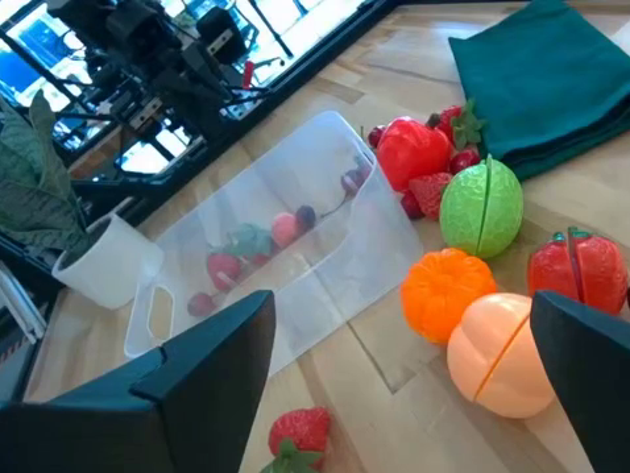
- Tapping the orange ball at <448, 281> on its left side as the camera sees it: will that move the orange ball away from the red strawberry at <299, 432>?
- yes
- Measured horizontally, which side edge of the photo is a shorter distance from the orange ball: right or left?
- right
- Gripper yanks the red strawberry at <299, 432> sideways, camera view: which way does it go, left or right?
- right
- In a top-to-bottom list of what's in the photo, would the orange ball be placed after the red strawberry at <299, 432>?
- no
